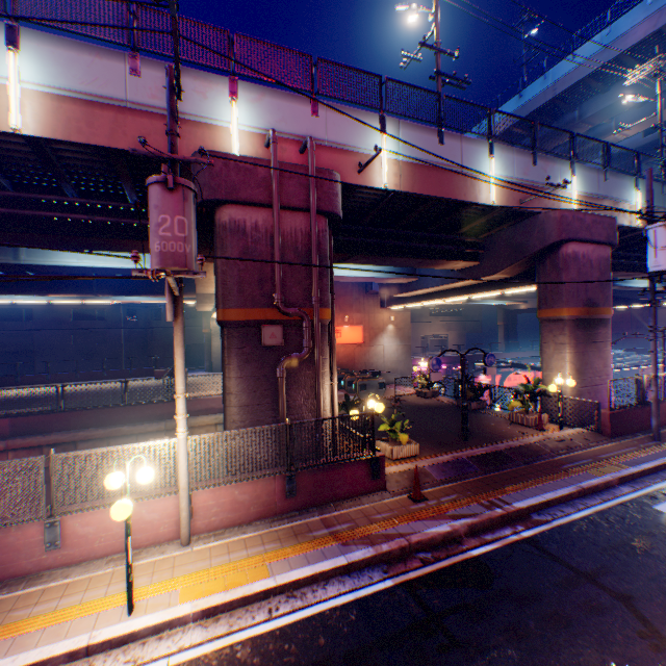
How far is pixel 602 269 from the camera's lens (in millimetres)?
15000

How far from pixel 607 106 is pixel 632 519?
35897mm

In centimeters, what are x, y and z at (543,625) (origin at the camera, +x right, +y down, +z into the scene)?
(322, 448, 509)

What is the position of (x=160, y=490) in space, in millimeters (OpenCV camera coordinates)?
(-3558, 3257, 6879)

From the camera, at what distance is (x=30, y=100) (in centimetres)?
802

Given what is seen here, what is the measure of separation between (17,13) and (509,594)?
16029 millimetres

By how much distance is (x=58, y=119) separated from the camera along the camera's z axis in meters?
8.22

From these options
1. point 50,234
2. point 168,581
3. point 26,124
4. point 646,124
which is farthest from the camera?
point 646,124

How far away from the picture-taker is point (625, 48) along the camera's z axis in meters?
24.6

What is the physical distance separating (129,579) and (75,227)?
10.9 m

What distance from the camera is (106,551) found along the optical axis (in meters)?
6.67

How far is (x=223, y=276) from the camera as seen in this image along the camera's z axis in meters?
9.01

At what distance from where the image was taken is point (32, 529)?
6.24m

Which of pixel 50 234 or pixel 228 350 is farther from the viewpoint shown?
pixel 50 234

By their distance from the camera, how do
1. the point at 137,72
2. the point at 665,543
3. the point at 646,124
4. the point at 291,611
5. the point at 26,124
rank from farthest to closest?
the point at 646,124, the point at 137,72, the point at 26,124, the point at 665,543, the point at 291,611

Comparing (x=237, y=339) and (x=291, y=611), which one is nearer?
(x=291, y=611)

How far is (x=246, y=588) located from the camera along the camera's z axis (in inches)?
226

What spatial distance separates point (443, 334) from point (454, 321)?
3.58 metres

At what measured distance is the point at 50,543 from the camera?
6270mm

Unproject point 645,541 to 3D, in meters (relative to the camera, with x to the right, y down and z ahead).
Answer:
(6.55, 4.37, 6.98)

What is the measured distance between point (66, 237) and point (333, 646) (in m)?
13.5

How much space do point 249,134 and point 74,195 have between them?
6.16 meters
